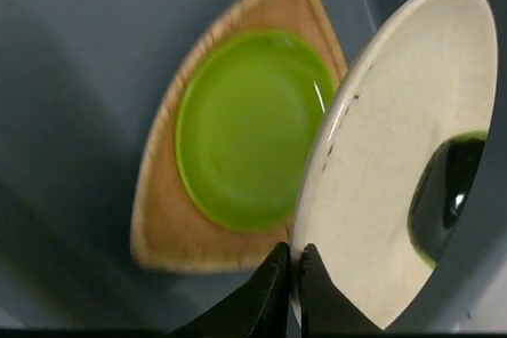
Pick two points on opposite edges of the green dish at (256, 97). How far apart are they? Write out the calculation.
Real size ≈ 14.4 cm
Opposite edges: (214, 220), (280, 31)
Size in pixels = √((280 − 214)² + (220 − 31)²) = 200 px
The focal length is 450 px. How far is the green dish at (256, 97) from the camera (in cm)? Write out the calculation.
Distance from the camera = focal length × real size / size in pixels = 450 × 14.4 / 200 = 32.4 cm
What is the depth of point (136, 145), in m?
0.31
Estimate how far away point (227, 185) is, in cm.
33.4
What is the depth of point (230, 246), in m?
0.34
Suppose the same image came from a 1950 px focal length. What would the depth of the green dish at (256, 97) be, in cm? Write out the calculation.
Distance from the camera = focal length × real size / size in pixels = 1950 × 14.4 / 200 = 140.4 cm
